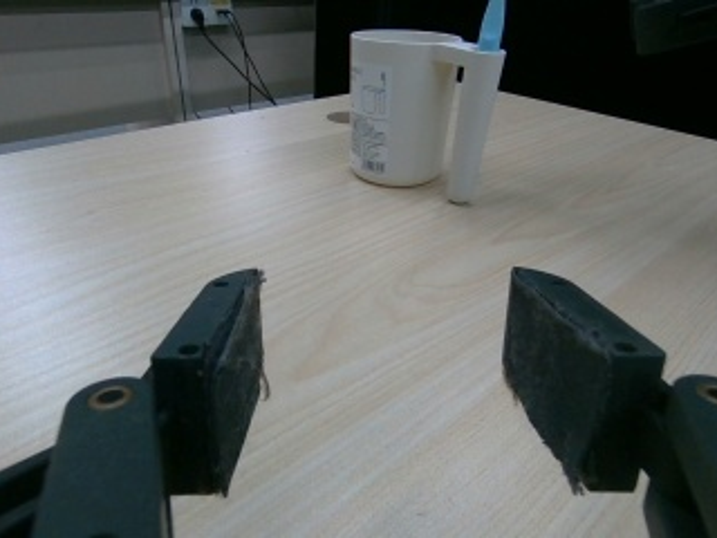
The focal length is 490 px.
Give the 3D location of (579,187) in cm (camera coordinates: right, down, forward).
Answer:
(17.0, -6.3, 37.7)

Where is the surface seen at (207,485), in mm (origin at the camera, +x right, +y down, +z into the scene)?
(-24, 34, 76)

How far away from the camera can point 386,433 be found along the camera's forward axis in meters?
0.172

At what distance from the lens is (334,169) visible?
0.384 metres

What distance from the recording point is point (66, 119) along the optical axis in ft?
4.519

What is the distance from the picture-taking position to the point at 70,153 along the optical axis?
1.277 ft

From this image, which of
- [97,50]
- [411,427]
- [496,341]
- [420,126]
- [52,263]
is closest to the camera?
[411,427]

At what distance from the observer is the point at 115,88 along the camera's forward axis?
1.432 metres

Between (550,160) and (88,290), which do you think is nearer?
(88,290)

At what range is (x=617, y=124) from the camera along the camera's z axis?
538mm

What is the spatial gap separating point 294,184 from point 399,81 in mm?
103

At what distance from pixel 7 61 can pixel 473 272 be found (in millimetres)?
1472

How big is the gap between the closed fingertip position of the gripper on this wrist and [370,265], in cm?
15.3

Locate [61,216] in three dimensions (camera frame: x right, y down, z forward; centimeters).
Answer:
(-18.4, -3.3, 29.6)

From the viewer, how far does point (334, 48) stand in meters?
1.428

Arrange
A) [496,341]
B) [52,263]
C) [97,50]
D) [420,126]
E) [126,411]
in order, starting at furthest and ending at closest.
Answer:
[97,50] → [420,126] → [52,263] → [496,341] → [126,411]

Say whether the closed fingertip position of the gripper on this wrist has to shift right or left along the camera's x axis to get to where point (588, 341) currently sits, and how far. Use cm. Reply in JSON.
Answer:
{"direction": "right", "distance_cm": 2.7}

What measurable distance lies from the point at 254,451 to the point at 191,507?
2.6cm

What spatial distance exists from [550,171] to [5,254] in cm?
38.4

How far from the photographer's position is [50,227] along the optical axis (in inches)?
11.13

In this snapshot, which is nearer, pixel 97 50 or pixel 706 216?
pixel 706 216

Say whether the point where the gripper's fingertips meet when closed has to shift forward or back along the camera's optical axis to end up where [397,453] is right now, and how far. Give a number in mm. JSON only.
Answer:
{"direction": "forward", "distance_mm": 52}

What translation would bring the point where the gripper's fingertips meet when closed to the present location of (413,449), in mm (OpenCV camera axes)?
(12, 55, 54)

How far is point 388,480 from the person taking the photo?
0.514 feet

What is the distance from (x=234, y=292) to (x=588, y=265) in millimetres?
241

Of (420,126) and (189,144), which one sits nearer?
(420,126)

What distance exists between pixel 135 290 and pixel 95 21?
1429 mm
